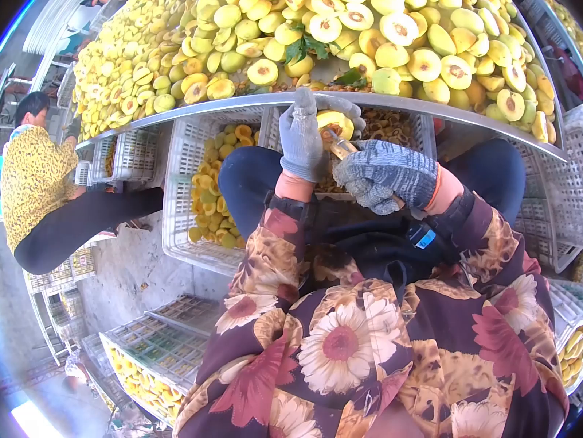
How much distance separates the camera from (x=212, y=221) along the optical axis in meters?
0.797

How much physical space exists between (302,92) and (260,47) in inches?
11.25

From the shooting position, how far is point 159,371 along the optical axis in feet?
1.427

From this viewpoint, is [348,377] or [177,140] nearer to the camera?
[348,377]

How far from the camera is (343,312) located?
0.673ft

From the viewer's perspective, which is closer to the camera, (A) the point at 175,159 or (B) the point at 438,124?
(B) the point at 438,124

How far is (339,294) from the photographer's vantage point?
0.795 ft

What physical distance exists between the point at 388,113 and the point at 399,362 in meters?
0.702

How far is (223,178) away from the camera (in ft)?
1.370

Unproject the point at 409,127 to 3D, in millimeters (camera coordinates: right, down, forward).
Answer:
(355, -280, 573)

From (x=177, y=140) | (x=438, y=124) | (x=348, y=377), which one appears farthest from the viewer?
(x=177, y=140)

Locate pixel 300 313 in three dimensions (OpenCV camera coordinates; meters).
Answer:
(0.011, 0.112, 0.251)

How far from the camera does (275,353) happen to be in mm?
182

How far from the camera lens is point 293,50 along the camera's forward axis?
1.142ft

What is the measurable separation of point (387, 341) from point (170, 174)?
2.447ft

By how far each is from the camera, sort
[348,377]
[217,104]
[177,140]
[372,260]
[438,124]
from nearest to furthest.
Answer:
[348,377], [372,260], [217,104], [438,124], [177,140]

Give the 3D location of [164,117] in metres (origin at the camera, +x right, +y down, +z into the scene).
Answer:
(-0.316, -0.252, 0.449)

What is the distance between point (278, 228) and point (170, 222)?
57.1 cm

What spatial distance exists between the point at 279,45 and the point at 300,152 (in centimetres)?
27.9

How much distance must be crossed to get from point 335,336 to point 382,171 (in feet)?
0.560

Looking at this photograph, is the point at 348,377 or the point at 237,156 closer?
the point at 348,377

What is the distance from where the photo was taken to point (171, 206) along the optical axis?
2.281 ft

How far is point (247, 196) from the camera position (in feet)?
1.322
